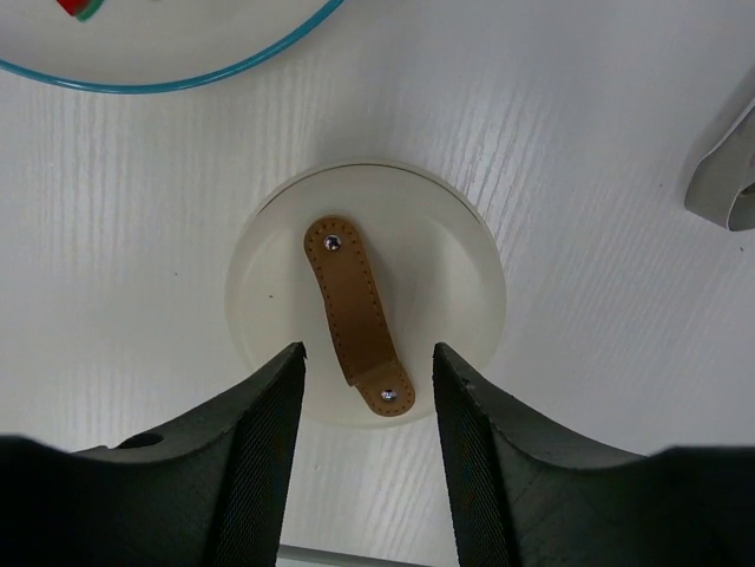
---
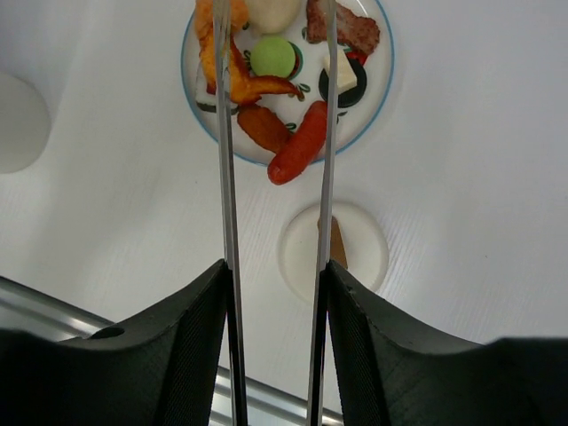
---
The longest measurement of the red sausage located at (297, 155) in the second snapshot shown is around 8.3 centimetres.
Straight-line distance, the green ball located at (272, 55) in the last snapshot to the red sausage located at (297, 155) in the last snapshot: 10.9 centimetres.
